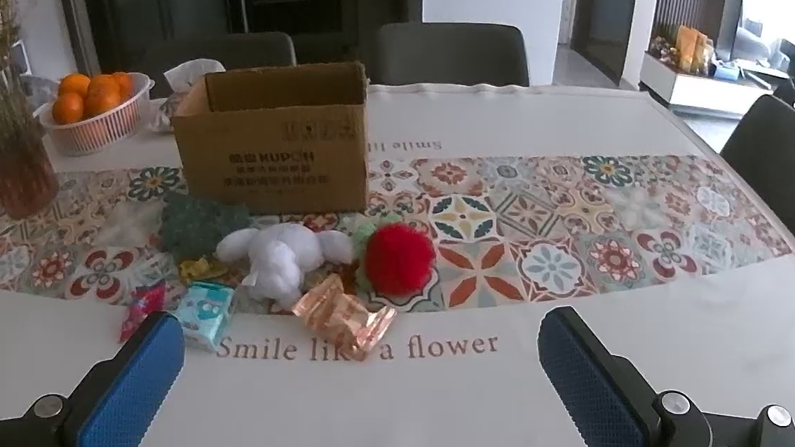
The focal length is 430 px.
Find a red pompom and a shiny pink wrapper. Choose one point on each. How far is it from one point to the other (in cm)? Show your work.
Red pompom: pixel (398, 253), depth ≈ 42.0 cm
Shiny pink wrapper: pixel (332, 313), depth ≈ 38.7 cm
Gap across the image ≈ 8.1 cm
Depth gap = 42.0 − 38.7 = 3.3 cm
Straight-line distance = √(gap across the image² + depth gap²) = √(8.1² + 3.3²) = 8.7 cm
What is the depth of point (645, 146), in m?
0.675
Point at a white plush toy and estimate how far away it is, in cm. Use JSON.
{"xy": [282, 253], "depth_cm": 40.9}
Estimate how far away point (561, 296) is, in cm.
42.5
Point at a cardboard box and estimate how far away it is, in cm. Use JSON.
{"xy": [266, 139], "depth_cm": 48.7}
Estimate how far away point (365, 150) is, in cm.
49.9
